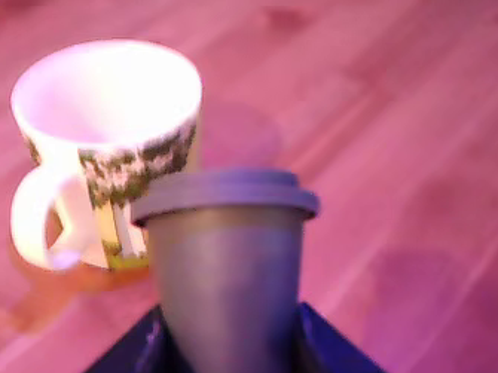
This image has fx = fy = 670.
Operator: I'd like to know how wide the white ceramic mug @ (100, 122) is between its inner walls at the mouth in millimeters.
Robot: 76 mm
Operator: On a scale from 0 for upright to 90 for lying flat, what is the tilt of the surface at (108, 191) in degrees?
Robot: 3 deg
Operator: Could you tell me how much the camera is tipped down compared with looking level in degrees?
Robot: 42 deg
